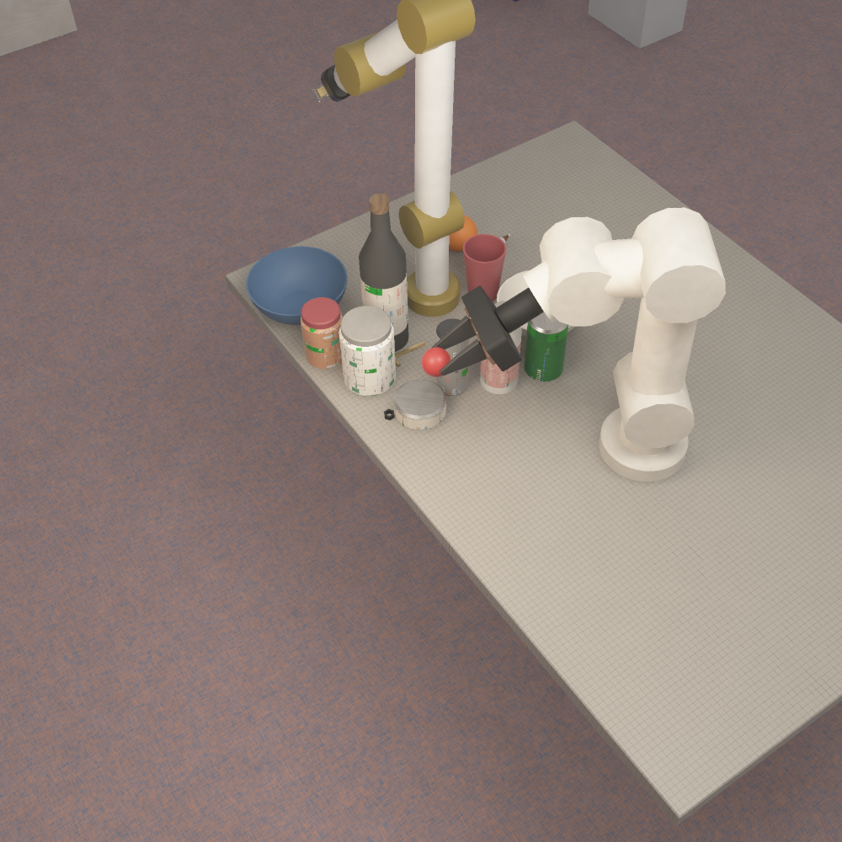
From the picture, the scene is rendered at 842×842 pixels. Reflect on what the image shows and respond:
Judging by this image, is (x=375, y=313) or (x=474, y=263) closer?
(x=375, y=313)

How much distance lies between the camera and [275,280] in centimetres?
199.8

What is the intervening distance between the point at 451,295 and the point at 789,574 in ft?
2.406

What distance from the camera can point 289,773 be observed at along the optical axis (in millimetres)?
2138

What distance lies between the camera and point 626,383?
1651 mm

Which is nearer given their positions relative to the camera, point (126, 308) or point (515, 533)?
point (515, 533)

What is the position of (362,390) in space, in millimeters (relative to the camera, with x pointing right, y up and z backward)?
(-96, 51, -1828)

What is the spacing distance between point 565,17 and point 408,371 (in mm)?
2438

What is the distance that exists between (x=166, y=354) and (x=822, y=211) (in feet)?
6.157

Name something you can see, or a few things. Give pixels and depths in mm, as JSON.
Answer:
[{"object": "can", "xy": [419, 404], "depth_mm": 1784}, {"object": "cup", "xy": [484, 263], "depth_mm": 1889}]

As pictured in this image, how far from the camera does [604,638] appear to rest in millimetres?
1549

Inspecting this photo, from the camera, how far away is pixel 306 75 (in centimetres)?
365.8

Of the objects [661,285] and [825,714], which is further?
[825,714]

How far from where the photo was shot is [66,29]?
3824mm

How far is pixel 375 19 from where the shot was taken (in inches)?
152.36

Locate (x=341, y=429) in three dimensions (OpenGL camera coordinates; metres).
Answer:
(-0.192, -0.021, -2.686)

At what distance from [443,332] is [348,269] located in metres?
0.367

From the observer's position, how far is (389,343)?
1771 mm
